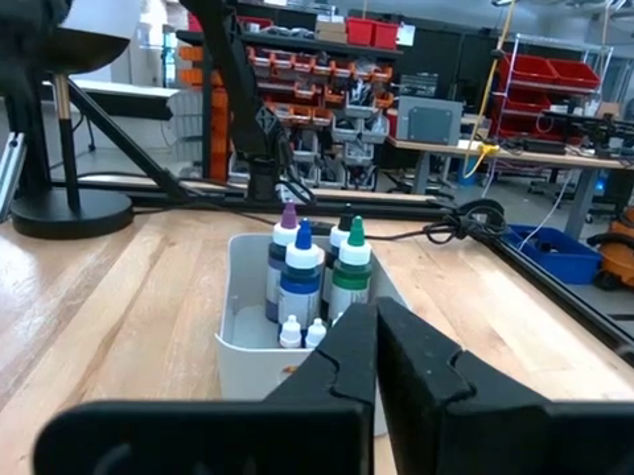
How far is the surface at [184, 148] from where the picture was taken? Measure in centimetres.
around 268.9cm

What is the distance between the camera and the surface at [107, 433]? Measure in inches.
around 1.5in

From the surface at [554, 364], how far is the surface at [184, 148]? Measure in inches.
around 102.7in

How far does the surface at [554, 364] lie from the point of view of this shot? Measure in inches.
around 15.5in

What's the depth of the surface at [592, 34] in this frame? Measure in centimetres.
around 435.2cm

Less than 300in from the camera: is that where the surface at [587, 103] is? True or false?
true

